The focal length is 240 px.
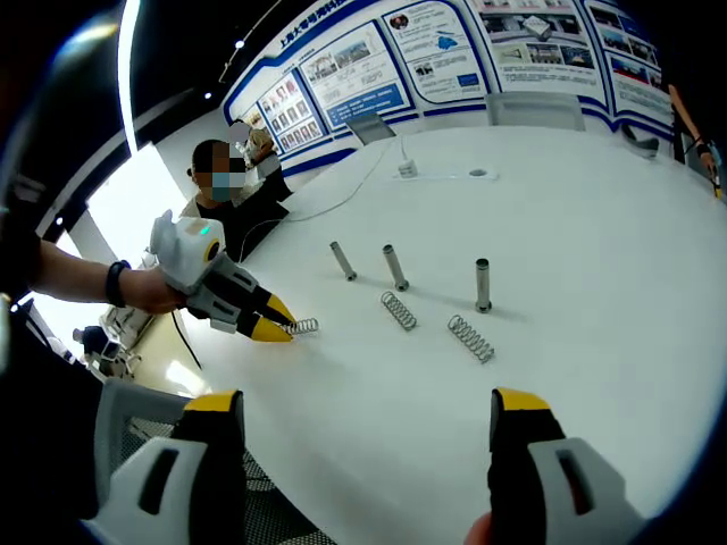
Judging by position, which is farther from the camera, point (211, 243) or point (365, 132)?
point (365, 132)

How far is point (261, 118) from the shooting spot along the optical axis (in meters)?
2.837

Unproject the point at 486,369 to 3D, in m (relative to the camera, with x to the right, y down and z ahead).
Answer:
(0.096, 0.072, 0.168)

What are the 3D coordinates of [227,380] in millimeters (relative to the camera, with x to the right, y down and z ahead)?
(-190, 134, 262)

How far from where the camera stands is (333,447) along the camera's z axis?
16.4 cm

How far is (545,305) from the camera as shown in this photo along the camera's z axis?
18.1 cm

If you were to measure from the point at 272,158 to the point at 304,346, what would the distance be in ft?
7.851

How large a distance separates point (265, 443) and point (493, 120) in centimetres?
116.8

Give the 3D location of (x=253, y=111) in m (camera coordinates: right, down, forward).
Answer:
(-1.841, -2.734, 2.795)

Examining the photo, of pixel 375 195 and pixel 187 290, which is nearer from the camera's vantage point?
pixel 187 290

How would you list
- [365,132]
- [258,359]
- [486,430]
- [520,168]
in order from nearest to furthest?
1. [486,430]
2. [258,359]
3. [520,168]
4. [365,132]

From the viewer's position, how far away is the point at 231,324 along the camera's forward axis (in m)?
0.219

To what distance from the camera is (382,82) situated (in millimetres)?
1707

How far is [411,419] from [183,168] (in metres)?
4.828

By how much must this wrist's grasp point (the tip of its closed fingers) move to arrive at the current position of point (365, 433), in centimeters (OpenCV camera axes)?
(-0.7, 6.2, 4.1)

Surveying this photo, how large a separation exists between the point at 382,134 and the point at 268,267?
1.919 m

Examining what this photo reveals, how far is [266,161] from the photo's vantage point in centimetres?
200.9

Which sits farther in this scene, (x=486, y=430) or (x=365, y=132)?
(x=365, y=132)

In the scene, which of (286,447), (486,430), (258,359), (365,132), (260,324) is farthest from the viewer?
(365,132)

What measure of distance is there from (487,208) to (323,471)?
1.292 feet

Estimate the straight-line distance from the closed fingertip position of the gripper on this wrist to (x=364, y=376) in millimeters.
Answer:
87

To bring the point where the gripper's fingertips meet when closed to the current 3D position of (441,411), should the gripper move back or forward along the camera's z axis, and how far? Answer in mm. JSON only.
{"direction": "forward", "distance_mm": 33}

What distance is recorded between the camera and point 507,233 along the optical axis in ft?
0.889

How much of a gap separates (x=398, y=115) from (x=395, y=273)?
236.5 centimetres

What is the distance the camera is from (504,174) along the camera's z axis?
0.388 m

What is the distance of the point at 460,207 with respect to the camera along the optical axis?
355 mm

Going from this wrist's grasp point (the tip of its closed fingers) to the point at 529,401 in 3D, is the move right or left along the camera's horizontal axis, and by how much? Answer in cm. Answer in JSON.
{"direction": "right", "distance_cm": 7.0}
